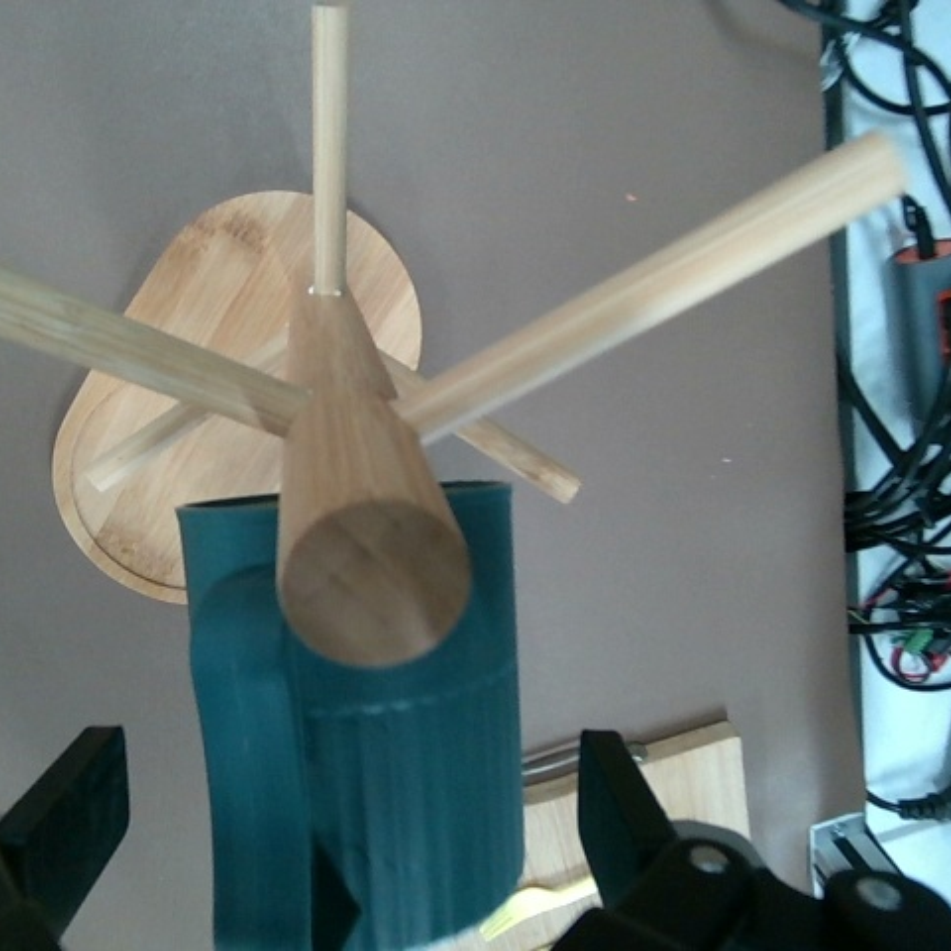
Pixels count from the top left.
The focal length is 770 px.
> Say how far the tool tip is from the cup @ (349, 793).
Approximately 1 in
